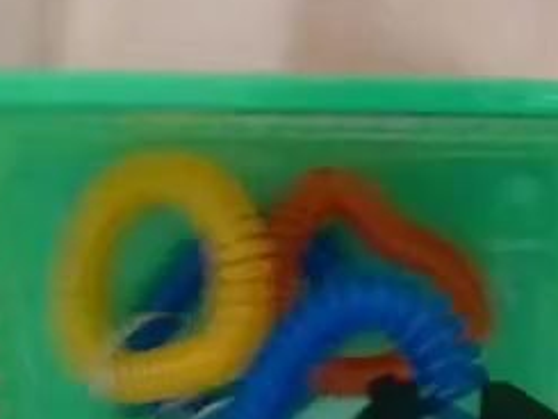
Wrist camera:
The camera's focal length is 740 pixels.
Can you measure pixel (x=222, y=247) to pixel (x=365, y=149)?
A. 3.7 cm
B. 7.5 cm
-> A
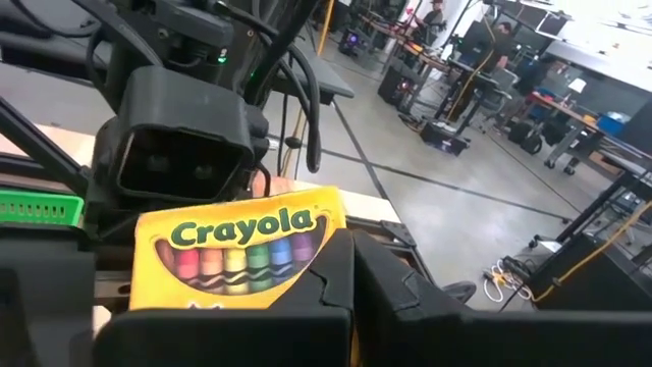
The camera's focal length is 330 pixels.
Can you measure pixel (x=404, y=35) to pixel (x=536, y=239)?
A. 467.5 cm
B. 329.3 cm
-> B
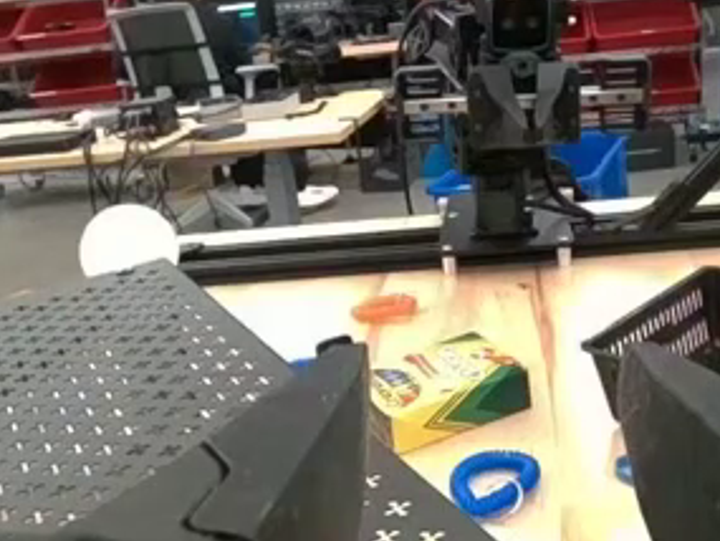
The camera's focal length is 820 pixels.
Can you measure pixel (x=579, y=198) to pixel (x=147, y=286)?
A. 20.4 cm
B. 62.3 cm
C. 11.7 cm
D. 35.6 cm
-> B
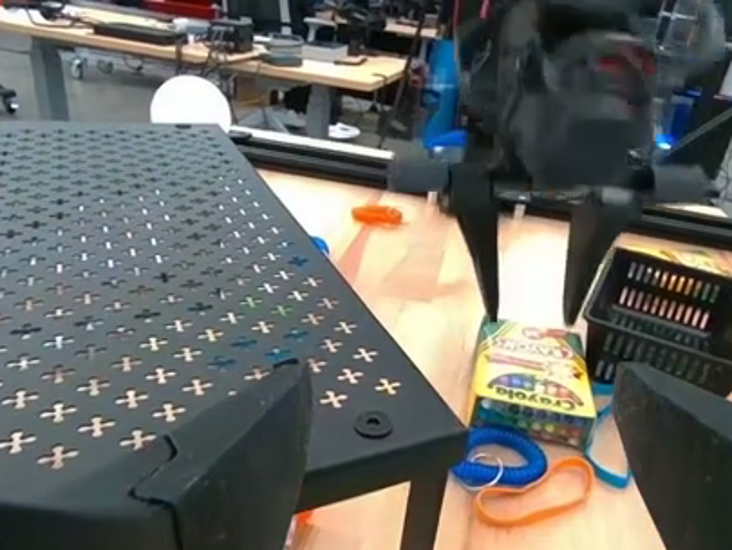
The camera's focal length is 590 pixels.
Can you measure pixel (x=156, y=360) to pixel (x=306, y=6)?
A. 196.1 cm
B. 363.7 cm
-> B
